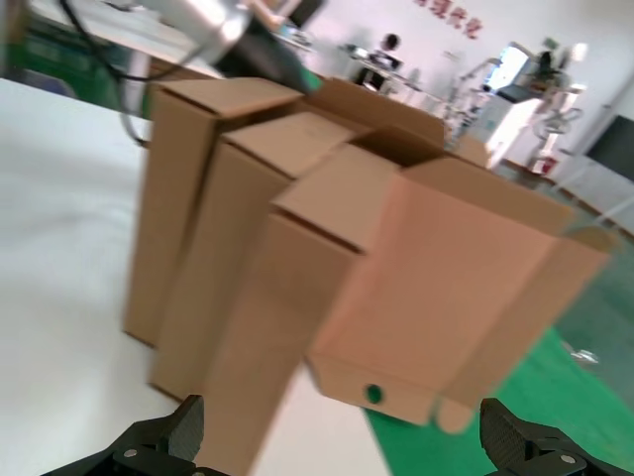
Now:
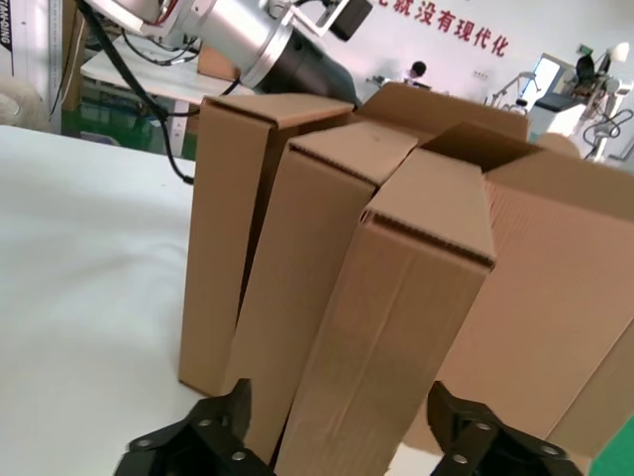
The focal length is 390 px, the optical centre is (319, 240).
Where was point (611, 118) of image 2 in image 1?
[562, 115]
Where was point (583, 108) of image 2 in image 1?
[538, 102]
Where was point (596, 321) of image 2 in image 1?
[485, 300]
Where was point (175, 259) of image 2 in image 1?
[125, 219]
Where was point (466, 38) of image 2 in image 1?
[441, 15]
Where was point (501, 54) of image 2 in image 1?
[473, 36]
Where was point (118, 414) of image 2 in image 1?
[65, 356]
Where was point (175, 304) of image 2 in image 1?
[123, 262]
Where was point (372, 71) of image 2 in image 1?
[346, 39]
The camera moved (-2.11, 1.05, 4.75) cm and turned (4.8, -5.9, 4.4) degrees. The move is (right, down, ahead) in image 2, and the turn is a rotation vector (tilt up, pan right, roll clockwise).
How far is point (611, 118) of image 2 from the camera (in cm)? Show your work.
Same point in image 1: (562, 115)
Lens distortion: small
Without the rotation = (562, 115) rotated by (-4.8, 5.9, -4.4) degrees = (604, 122)
Shift in x = 604 - 611 = -7 px, too small to triangulate
Estimated depth: about 253.2 cm
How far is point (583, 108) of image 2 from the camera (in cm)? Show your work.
Same point in image 1: (538, 102)
Lens distortion: small
Without the rotation = (538, 102) rotated by (-4.8, 5.9, -4.4) degrees = (576, 112)
Shift in x = 576 - 583 = -7 px, too small to triangulate
Estimated depth: about 262.1 cm
